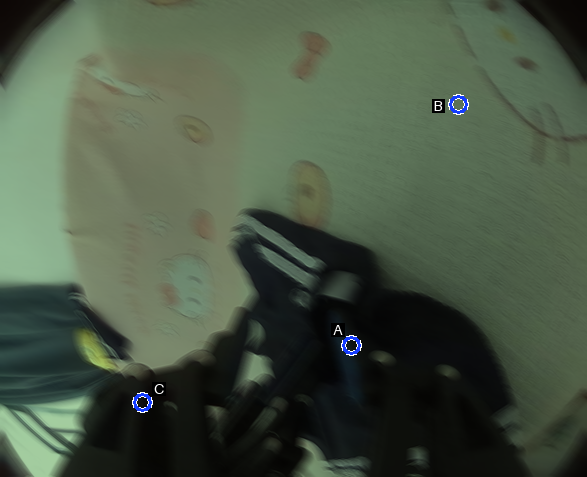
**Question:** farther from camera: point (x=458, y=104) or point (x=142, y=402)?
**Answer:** Point (x=458, y=104)

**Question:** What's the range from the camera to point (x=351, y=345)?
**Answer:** 8 cm

